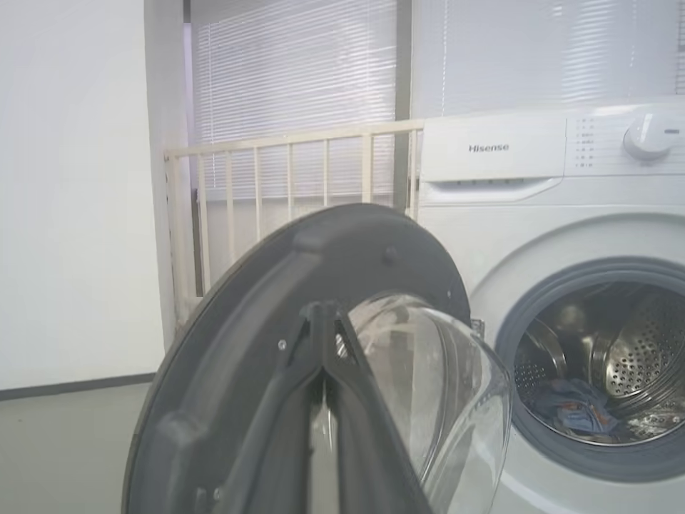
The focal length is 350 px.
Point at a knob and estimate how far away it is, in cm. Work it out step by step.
Pixel: (651, 136)
Endpoints: (634, 157), (666, 118)
Span in pixels = √((666 − 634)² + (157 − 118)²) = 50 px
Real span ≈ 5.7 cm
Distance = focal length × real span / span in pixels = 350 × 5.7 / 50 = 39.9 cm
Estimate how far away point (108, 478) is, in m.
0.82
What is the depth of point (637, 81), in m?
1.02
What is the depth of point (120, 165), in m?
1.18
